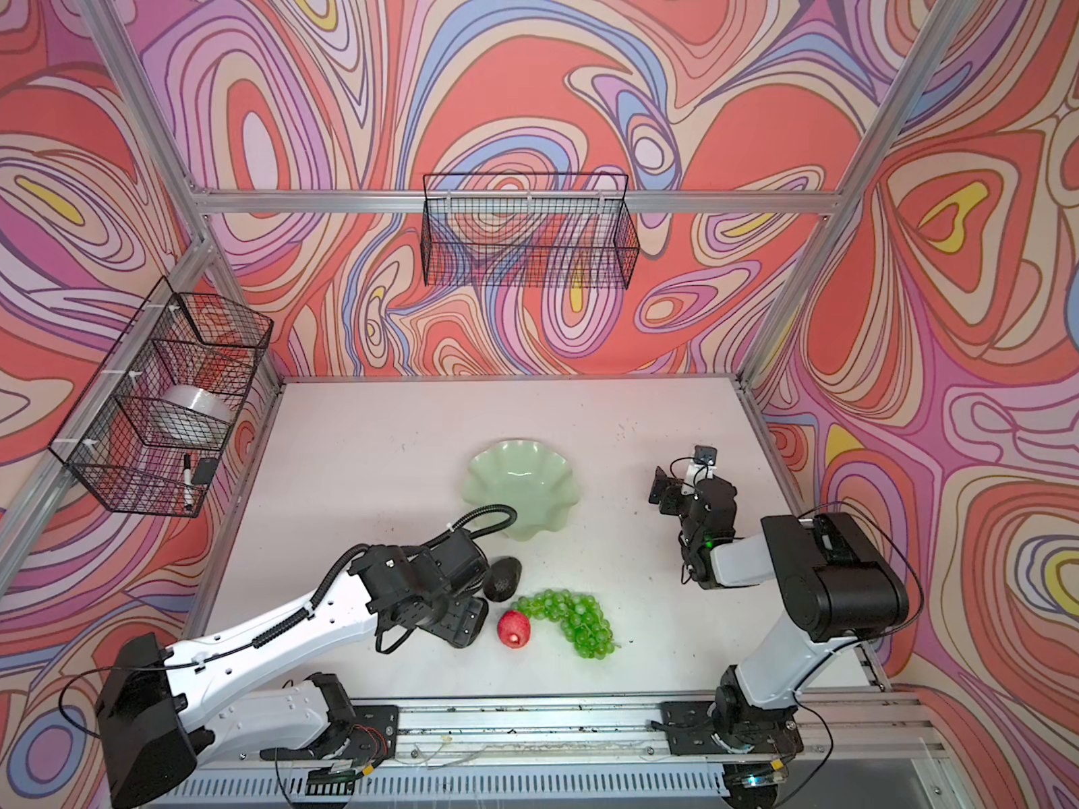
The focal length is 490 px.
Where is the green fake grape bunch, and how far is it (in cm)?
(582, 621), 82.0 cm
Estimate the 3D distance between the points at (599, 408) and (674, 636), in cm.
53.2
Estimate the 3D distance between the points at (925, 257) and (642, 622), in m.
0.737
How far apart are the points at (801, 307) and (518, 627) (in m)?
0.909
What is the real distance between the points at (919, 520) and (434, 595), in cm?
76.6
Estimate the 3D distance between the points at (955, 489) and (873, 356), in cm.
26.2
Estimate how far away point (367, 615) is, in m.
0.492
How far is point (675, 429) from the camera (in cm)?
114.4
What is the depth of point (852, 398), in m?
0.913
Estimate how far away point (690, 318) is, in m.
1.163
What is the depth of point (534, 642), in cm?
83.9
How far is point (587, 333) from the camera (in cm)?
119.1
